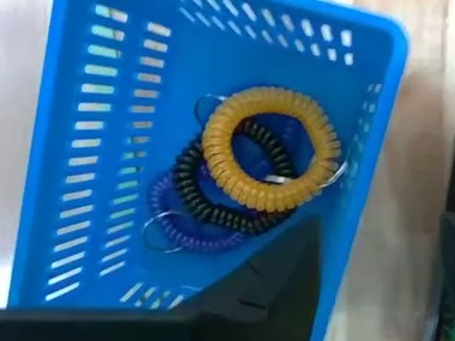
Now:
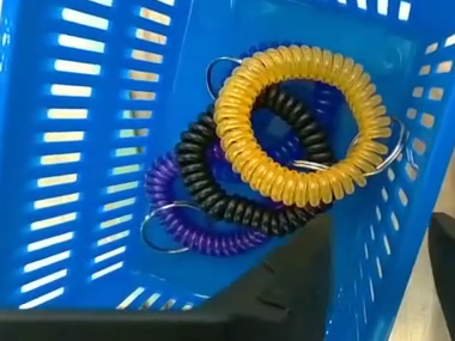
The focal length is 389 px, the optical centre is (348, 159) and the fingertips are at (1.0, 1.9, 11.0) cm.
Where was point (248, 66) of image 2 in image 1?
[228, 104]
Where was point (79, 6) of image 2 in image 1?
[97, 61]
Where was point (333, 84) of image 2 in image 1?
[294, 116]
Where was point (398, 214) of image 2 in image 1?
[342, 214]
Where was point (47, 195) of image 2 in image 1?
[69, 207]
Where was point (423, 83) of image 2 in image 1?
[363, 115]
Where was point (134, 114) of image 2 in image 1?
[134, 139]
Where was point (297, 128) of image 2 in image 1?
[268, 151]
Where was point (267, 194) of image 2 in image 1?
[244, 203]
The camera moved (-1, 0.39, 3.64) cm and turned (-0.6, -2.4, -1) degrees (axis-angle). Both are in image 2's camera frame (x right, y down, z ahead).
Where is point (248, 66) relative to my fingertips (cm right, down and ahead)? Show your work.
In image 1: (228, 104)
Lens distortion: small
Without the rotation = (228, 104) rotated by (0.6, 2.4, 1) degrees = (246, 99)
Shift in y = 99 - 66 = 33 px
Pixels from centre = 99 - 159 = -60 px
Depth = (focal length · move down - pixels from centre · move ahead) / shift = (389 · 0.39 - (-60) · 3.64) / 33 = (151.71 - (-218.4)) / 33 = 370.11 / 33 = 11.2 cm
Right of the camera = (x - centre x) · depth / focal length = (248 - 348) · 11.2 / 389 = -2.9 cm
Down from the camera = (y - centre y) · depth / focal length = (66 - 159) · 11.2 / 389 = -2.7 cm
From the fingertips = (right, down, depth) - fingertips = (-2.9, -2.7, 11.2) - (1.0, 1.9, 11.0) = (-3.9, -4.6, 0.2) cm
Between the fingers? no
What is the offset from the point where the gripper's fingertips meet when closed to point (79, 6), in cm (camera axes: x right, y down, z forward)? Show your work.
In image 1: (97, 61)
Lens distortion: small
Without the rotation = (97, 61) rotated by (0.6, 2.4, 1) degrees = (121, 55)
Shift in y = 55 - 6 = 49 px
Pixels from centre = 55 - 159 = -104 px
Depth = (focal length · move down - pixels from centre · move ahead) / shift = (389 · 0.39 - (-104) · 3.64) / 49 = (151.71 - (-378.56)) / 49 = 530.27 / 49 = 10.8 cm
Right of the camera = (x - centre x) · depth / focal length = (79 - 348) · 10.8 / 389 = -7.5 cm
Down from the camera = (y - centre y) · depth / focal length = (6 - 159) · 10.8 / 389 = -4.2 cm
From the fingertips = (right, down, depth) - fingertips = (-7.5, -4.2, 10.8) - (1.0, 1.9, 11.0) = (-8.5, -6.1, -0.2) cm
Between the fingers? no
